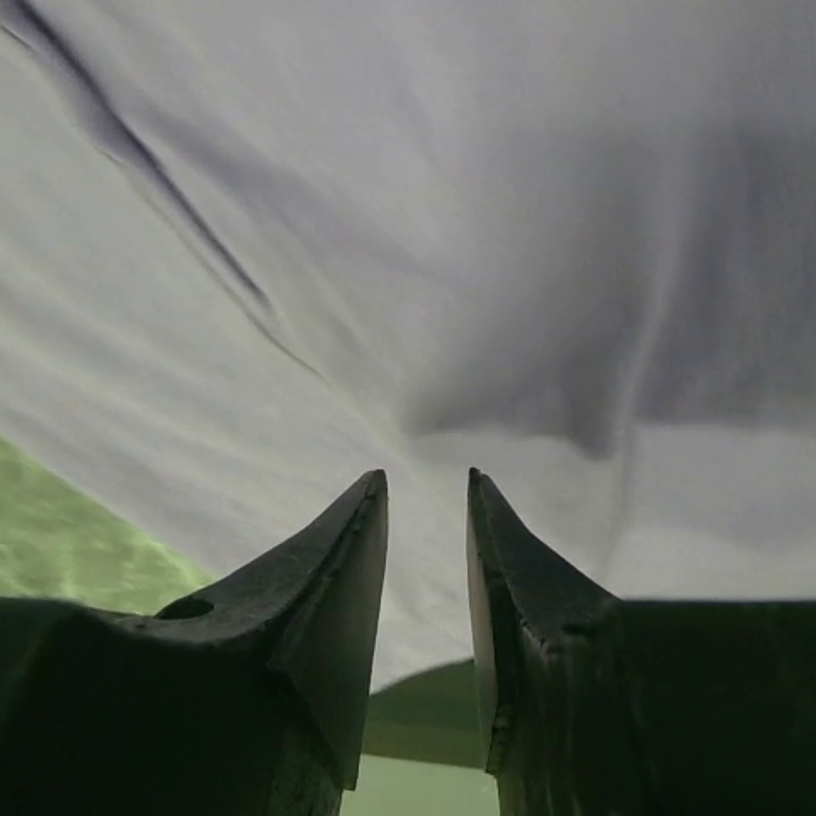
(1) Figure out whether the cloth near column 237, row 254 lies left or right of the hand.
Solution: Left for the cloth.
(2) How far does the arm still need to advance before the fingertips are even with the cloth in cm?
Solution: Around 4.0 centimetres forward.
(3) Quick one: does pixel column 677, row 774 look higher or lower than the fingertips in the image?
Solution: In the image, pixel column 677, row 774 appears lower than the fingertips.
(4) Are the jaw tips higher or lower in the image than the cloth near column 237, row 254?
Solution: The jaw tips are lower in the image.
